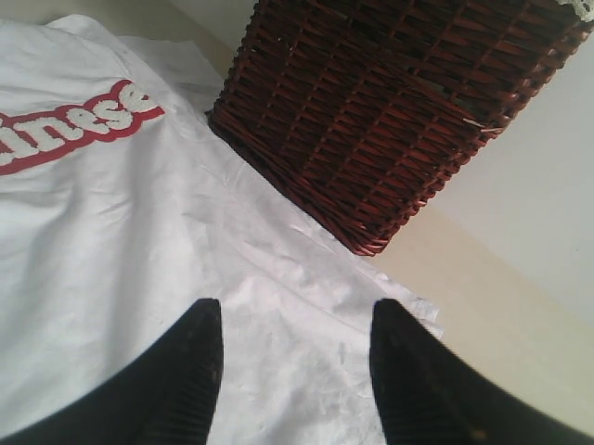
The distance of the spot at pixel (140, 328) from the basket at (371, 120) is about 29 centimetres.
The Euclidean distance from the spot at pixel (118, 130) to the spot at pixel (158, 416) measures 45 centimetres.
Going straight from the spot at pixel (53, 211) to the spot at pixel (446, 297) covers 42 centimetres.
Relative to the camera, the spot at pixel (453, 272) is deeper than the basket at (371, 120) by 12 centimetres.
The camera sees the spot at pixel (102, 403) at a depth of 7 centimetres.
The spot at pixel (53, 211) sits 37 centimetres from the camera.
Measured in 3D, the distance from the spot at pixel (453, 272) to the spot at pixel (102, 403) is 56 centimetres.
